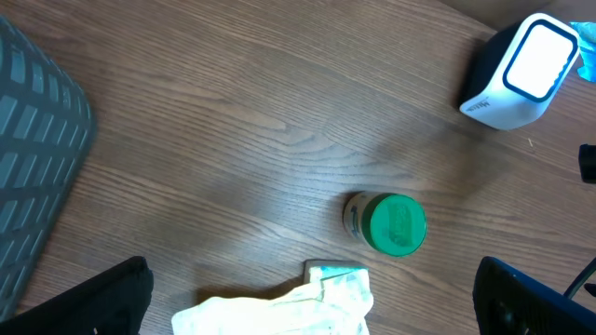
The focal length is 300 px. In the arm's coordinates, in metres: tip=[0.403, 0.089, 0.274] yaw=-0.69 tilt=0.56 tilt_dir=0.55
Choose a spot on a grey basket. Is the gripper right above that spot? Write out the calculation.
Grey basket: pixel (47, 115)
Spot straight below the gripper: (250, 211)
Error right in the picture: about -0.159 m
Error up in the picture: about 0.079 m
Picture right, in the arm's axes = (cos(yaw), sin(yaw)) = (cos(-0.69), sin(-0.69)) = (0.771, -0.637)
Picture up, in the arm's axes = (-sin(yaw), cos(yaw)) = (0.637, 0.771)
Move = error right * picture right + error up * picture up = -0.159 * (0.771, -0.637) + 0.079 * (0.637, 0.771) = (-0.072, 0.162) m
Target = tip + move = (0.403, 0.089) + (-0.072, 0.162) = (0.331, 0.251) m
Distance to move = sqrt((-0.072)^2 + 0.162^2) = 0.177 m
Lined up (within 0.02 m)? 0.177 >= 0.02, so no
